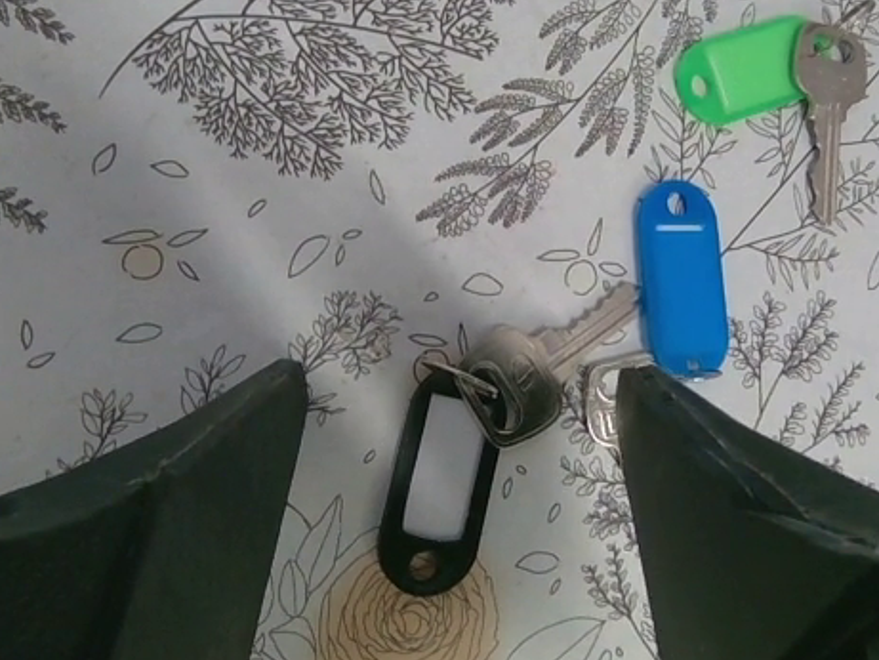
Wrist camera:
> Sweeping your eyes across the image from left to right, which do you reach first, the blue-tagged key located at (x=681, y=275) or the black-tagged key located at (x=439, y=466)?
the black-tagged key
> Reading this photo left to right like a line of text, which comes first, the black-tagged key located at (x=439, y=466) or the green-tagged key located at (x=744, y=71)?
the black-tagged key
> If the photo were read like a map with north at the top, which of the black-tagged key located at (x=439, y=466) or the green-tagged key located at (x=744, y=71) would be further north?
the green-tagged key
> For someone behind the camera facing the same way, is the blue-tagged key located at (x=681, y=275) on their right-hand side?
yes
